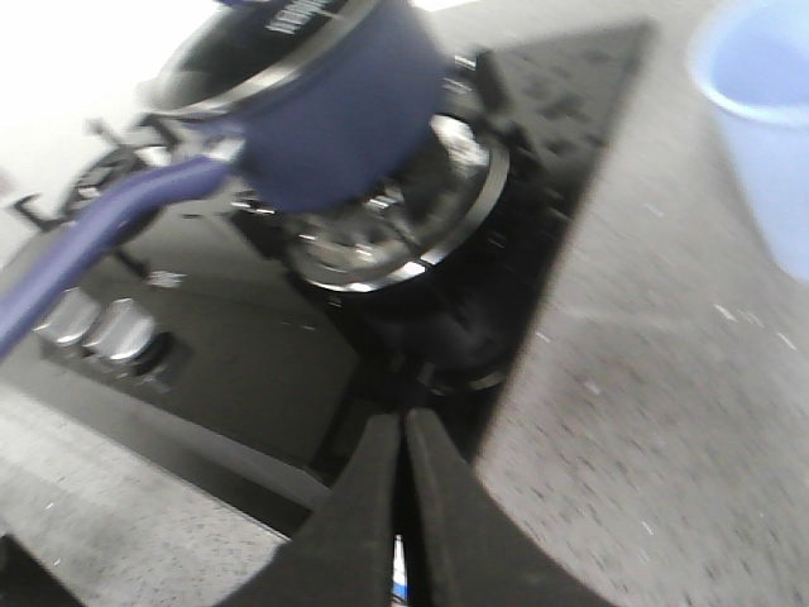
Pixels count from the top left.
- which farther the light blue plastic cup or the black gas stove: the black gas stove
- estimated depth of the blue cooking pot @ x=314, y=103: 32.1 cm
